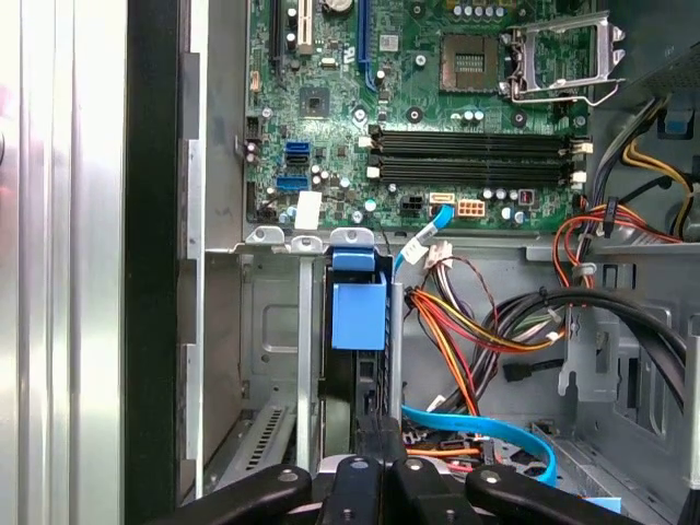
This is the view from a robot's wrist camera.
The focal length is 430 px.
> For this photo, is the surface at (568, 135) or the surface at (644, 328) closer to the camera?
the surface at (644, 328)
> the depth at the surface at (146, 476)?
6.2 inches
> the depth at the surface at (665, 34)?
9.6 inches
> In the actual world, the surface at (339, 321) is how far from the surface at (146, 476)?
3.6 inches
